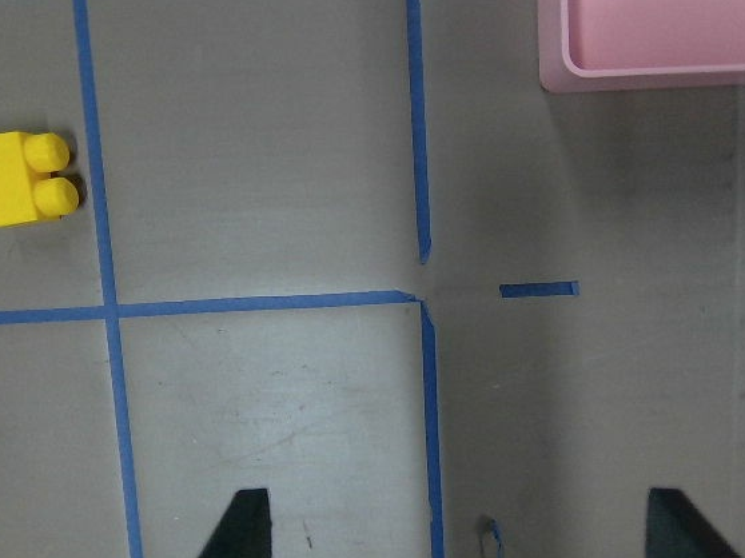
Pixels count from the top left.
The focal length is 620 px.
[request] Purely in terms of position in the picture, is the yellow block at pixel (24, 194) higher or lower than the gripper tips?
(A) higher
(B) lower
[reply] A
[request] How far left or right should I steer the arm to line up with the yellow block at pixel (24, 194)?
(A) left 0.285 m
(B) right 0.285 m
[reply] A
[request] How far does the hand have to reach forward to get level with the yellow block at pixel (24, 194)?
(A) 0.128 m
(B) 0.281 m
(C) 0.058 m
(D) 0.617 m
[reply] B
